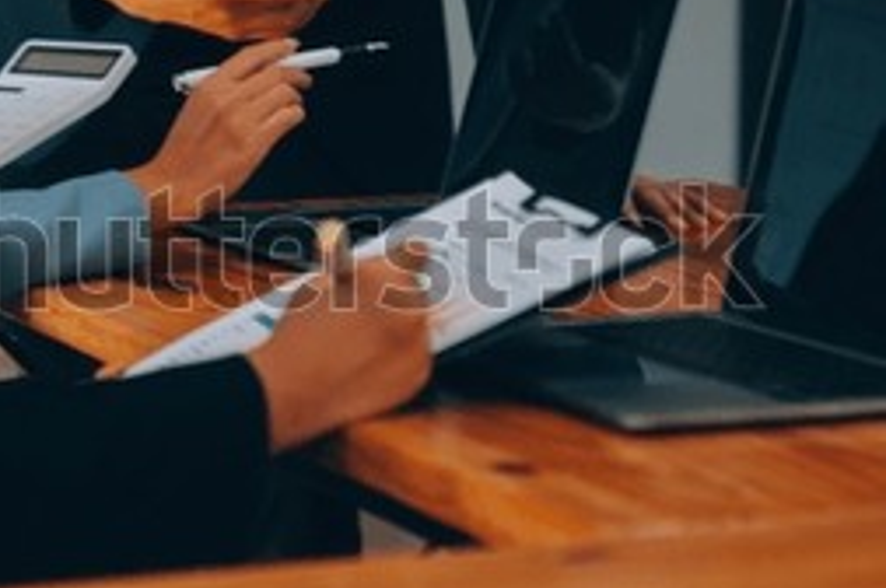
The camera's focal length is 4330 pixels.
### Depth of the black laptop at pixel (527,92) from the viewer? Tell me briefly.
Roughly 2.53 m.

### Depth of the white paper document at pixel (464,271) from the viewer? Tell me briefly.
Roughly 2.28 m.

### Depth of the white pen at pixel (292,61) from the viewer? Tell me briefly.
Roughly 2.65 m.

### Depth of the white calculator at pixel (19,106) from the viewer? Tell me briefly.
Roughly 2.69 m.

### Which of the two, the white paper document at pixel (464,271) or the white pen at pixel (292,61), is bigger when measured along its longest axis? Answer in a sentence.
I'd go with the white paper document.

